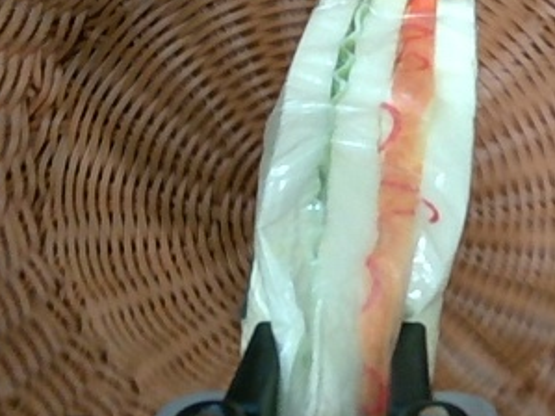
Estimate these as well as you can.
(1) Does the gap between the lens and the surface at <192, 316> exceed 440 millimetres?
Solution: no
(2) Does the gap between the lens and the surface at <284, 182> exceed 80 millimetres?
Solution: yes
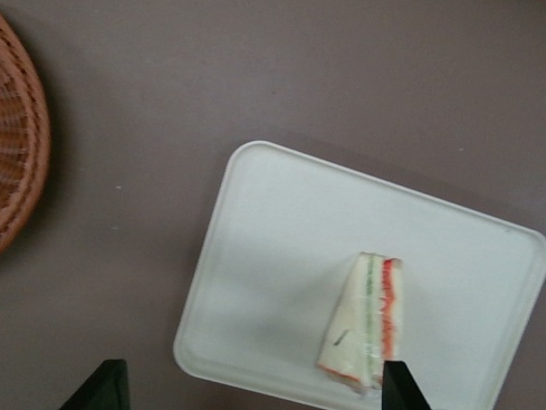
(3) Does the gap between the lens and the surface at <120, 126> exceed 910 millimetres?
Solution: no
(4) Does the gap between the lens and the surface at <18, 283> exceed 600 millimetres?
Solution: no
